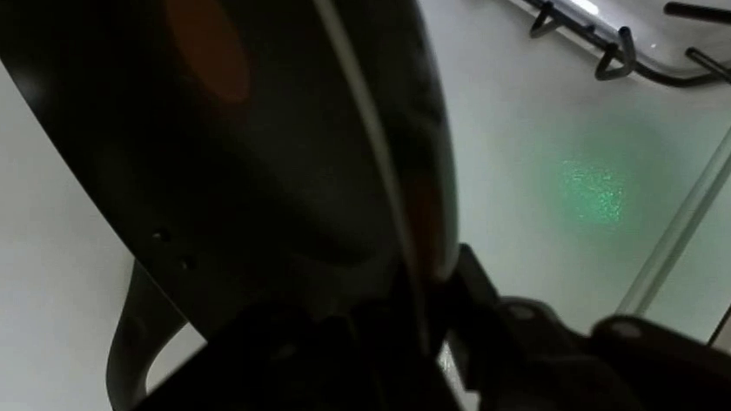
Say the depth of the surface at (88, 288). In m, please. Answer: 0.52 m
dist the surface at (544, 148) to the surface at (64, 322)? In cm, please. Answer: 44 cm
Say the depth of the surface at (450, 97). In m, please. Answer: 0.56 m
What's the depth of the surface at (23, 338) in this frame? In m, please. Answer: 0.52 m
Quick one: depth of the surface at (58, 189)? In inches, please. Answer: 20 in
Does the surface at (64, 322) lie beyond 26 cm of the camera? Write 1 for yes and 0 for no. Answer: 1
